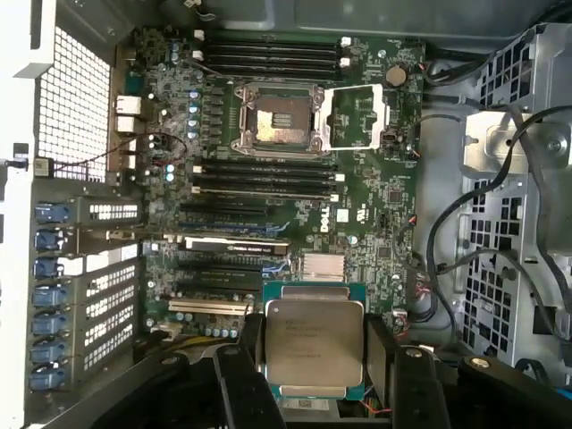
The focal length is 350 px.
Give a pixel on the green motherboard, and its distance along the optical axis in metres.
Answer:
(374, 206), 0.370 metres

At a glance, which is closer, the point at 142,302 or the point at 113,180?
the point at 113,180

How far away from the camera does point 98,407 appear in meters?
0.081

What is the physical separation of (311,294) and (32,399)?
0.229 metres

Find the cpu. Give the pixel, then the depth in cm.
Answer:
(312, 344), 15.5 cm

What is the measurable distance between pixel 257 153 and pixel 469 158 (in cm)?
19.8

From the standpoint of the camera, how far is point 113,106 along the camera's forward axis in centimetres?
33.8

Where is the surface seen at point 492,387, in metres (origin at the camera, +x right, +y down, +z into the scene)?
(0.059, 0.049, 0.101)

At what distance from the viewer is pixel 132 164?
356 mm

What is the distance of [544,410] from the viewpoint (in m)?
0.084

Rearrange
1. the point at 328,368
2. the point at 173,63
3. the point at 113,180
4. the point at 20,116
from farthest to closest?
1. the point at 173,63
2. the point at 113,180
3. the point at 20,116
4. the point at 328,368

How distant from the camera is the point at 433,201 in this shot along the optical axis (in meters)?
0.384

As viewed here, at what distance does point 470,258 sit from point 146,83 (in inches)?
15.06

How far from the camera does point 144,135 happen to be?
0.362 meters

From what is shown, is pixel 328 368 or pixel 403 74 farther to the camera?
pixel 403 74

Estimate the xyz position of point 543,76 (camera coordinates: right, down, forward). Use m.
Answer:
(0.208, -0.116, 0.283)

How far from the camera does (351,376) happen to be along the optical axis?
0.155 meters

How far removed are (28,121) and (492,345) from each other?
16.05 inches

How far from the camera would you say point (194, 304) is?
0.361 meters
